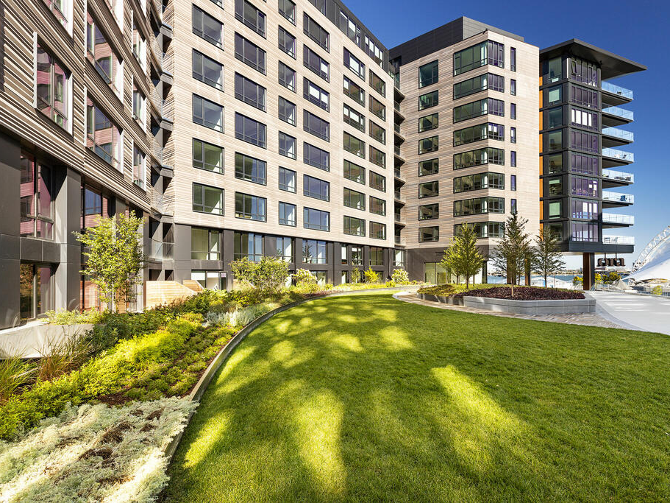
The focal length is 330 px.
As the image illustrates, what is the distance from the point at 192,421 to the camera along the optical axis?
207 inches

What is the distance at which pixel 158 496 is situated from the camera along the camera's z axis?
3574 millimetres

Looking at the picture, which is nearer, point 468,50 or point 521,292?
point 521,292

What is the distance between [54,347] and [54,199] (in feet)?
24.7

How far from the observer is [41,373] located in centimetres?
582

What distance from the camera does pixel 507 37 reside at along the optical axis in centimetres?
3886

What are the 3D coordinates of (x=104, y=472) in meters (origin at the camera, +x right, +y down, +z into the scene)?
(-2.47, 2.37, 3.57)

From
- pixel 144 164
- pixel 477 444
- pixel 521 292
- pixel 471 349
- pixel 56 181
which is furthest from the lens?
pixel 144 164

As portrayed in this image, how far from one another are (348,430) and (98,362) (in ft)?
16.3

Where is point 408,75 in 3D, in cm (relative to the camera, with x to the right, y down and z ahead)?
(1016, -2418, 4459)

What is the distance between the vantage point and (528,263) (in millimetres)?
24947

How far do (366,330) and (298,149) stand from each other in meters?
24.4

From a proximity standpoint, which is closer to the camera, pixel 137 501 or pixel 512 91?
pixel 137 501

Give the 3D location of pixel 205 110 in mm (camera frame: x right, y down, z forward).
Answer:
(-9624, -10525, 24567)

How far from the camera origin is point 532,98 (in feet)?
129

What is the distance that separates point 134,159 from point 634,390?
23098 mm

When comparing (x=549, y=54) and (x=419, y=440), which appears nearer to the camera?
(x=419, y=440)

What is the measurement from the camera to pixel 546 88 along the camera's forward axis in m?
41.3

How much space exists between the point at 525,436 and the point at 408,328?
572cm

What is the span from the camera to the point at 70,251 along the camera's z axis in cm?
1194

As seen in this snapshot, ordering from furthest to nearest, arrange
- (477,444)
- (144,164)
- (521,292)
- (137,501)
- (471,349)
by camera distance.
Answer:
(144,164)
(521,292)
(471,349)
(477,444)
(137,501)

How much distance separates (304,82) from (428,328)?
96.2ft

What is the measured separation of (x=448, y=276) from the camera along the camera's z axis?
40.1m
